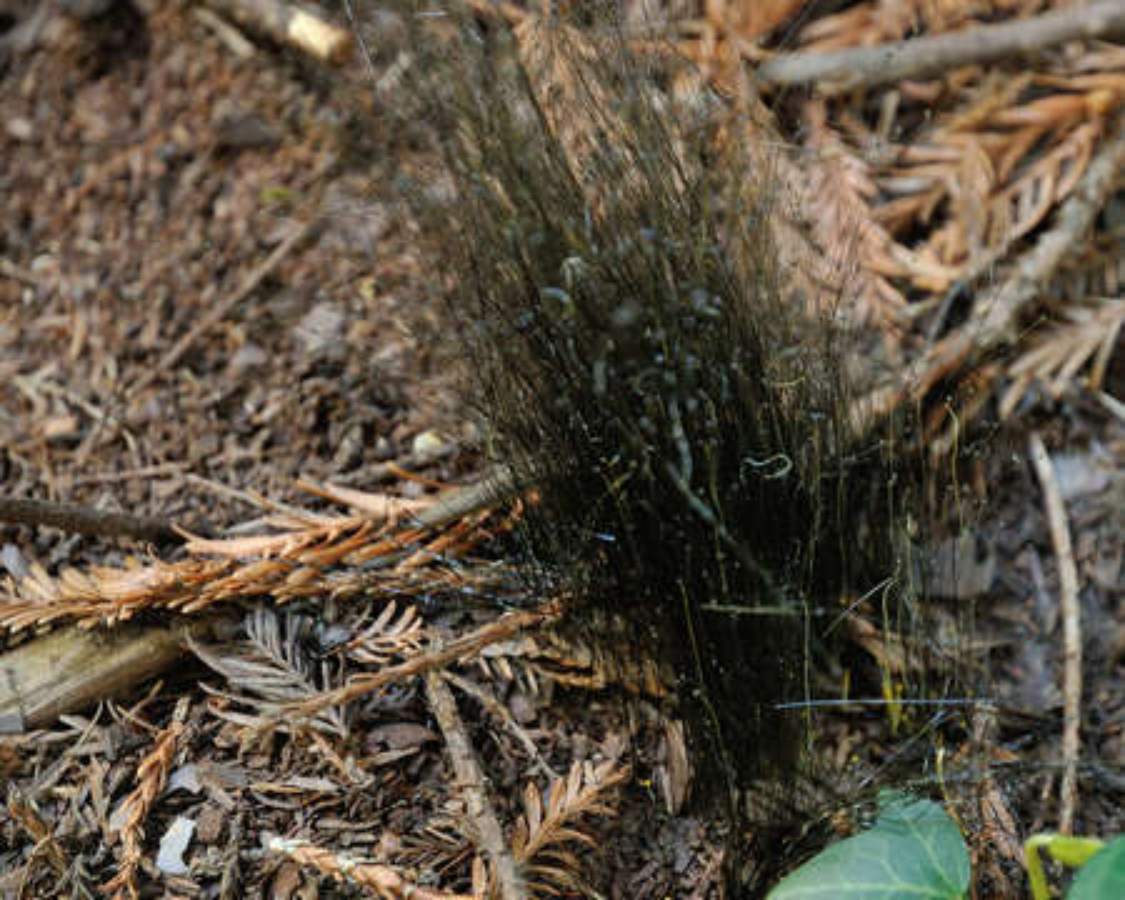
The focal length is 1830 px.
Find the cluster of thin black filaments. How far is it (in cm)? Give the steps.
Position in the image: (653, 376)
Endpoints: (511, 38), (796, 751)
Apparent size = √((796 - 511)² + (751 - 38)²) = 768 px
Real size ≈ 11.6 cm
Depth = focal length × real size / apparent size = 1830 × 11.6 / 768 = 27.6 cm
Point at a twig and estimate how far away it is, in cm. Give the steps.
Position in the image: (1068, 633)
Endpoints: (1033, 433), (1068, 833)
Apparent size = √((1068 - 1033)² + (833 - 433)²) = 402 px
Real size ≈ 6.7 cm
Depth = focal length × real size / apparent size = 1830 × 6.7 / 402 = 30.5 cm
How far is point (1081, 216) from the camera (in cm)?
34.5
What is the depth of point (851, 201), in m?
0.354
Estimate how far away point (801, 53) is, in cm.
36.7
